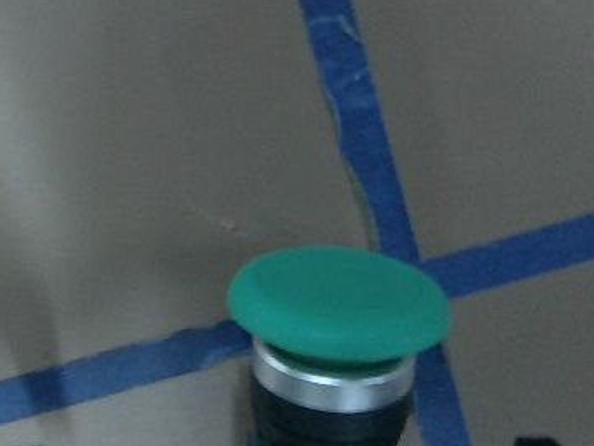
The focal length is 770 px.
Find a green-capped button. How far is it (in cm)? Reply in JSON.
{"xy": [329, 304], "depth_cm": 13.2}
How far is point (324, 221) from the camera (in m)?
0.16
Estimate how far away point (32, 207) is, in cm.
16.5
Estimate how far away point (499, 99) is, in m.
0.16
